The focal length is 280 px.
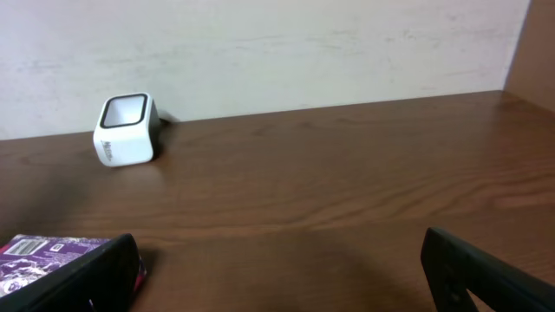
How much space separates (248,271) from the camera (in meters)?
0.281

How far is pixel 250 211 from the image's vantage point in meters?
0.356

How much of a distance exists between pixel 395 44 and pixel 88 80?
60.7cm

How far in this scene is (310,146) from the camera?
478 mm

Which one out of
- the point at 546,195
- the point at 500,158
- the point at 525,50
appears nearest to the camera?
the point at 546,195

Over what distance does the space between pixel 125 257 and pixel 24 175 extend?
543 millimetres

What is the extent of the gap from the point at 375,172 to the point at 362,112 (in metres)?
0.213

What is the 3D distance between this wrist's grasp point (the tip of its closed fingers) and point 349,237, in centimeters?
23.5

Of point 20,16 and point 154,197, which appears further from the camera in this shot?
point 20,16

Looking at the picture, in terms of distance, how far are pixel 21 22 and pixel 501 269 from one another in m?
0.700

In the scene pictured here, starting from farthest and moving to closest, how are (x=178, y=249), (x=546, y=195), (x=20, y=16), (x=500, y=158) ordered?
1. (x=20, y=16)
2. (x=500, y=158)
3. (x=546, y=195)
4. (x=178, y=249)

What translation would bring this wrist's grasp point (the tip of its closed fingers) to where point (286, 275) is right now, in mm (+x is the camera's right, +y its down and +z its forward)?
(12, 83, 179)

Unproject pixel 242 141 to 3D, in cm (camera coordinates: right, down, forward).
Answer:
(-6.0, -2.4, 51.6)

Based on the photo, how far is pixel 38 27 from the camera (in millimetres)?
493

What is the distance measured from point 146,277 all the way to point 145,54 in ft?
1.362

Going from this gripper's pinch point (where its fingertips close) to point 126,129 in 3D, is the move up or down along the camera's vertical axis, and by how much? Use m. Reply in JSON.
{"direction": "up", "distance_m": 0.075}

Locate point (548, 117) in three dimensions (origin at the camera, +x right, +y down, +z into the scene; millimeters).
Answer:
(489, -67, 499)

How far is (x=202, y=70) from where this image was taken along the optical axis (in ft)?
1.811

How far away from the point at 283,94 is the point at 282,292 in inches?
16.41

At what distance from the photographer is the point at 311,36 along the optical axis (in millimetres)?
533

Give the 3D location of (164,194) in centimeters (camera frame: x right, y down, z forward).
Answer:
(-15.7, 5.7, 39.9)

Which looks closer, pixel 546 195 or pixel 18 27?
pixel 546 195

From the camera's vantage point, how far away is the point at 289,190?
0.384 m

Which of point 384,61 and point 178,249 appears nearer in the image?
point 178,249

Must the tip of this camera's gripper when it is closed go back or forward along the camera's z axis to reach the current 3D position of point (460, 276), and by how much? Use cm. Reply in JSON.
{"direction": "back", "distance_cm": 1.9}

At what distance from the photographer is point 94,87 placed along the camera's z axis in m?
0.553

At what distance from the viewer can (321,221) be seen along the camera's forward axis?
0.331 meters
